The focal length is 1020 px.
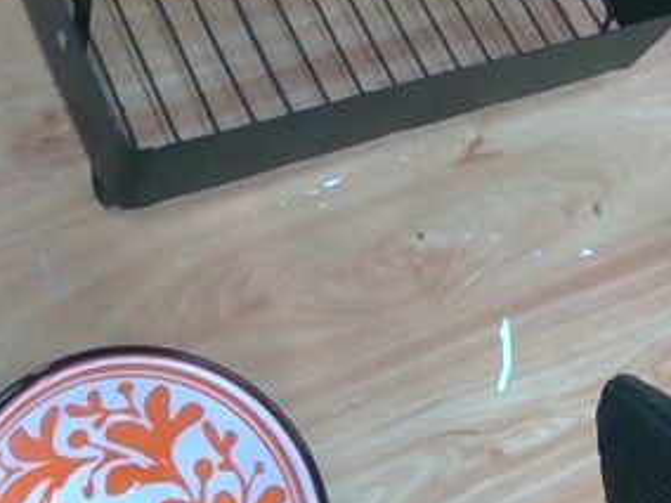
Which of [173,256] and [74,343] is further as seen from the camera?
[173,256]

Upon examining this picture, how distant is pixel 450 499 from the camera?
1.356ft

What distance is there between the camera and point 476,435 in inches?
16.85

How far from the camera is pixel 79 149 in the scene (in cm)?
42.5

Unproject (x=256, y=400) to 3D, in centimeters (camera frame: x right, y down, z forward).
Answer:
(-2.6, 4.8, 33.1)

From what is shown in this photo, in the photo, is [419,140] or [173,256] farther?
[419,140]

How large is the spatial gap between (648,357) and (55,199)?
0.893 ft

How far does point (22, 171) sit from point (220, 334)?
0.105 m

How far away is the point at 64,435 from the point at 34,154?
13.6 centimetres

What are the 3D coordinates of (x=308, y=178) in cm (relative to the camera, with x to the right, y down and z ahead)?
(-1.3, -3.2, 45.3)

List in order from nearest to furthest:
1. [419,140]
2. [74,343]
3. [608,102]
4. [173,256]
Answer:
[74,343]
[173,256]
[419,140]
[608,102]

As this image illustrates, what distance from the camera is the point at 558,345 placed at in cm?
45.8

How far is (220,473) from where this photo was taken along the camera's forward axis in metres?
0.350

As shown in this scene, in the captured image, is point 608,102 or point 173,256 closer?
point 173,256

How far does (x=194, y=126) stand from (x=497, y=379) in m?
0.171

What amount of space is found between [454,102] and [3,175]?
19.4 cm

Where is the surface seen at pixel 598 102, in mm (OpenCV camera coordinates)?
(133, -75, 524)

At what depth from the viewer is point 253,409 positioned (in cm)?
33.1

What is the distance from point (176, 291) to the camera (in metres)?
0.413

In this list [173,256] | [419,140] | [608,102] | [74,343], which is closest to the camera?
[74,343]

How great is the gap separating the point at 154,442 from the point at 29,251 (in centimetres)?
10.2

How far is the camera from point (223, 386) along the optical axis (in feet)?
1.086

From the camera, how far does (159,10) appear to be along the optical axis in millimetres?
462
